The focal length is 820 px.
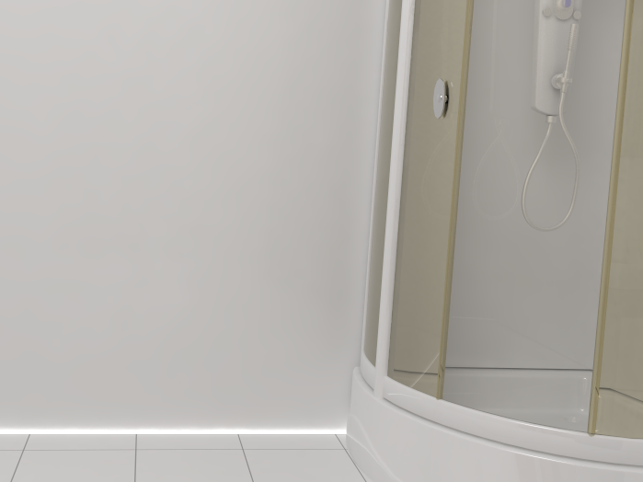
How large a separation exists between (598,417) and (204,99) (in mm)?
1484

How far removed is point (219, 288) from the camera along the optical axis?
269 centimetres

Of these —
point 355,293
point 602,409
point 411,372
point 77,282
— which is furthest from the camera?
point 355,293

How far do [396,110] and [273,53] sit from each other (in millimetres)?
507

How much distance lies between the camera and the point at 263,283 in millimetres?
2714

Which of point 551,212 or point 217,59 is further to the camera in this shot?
point 551,212

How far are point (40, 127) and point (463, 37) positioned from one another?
4.31 feet

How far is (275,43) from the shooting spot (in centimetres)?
263

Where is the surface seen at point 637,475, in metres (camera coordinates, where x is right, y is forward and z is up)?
(0.76, 2.03, -0.56)

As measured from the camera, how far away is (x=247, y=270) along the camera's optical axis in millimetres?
2698

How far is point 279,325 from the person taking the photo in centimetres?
274

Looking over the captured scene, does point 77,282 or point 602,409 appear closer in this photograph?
point 602,409

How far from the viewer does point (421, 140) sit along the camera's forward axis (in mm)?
2291

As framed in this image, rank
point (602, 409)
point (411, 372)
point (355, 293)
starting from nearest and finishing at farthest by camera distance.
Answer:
point (602, 409) → point (411, 372) → point (355, 293)

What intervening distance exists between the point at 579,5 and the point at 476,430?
1.39 m

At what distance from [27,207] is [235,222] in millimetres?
655

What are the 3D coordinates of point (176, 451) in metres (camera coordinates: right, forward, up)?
(-0.45, 2.56, -0.65)

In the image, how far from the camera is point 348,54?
268 centimetres

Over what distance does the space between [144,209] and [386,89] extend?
2.82 ft

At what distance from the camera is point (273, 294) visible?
2.73 m

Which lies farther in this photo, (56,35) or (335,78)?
(335,78)

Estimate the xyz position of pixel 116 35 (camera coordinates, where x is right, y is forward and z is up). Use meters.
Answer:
(-0.64, 2.52, 0.65)

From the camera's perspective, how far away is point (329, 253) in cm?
275
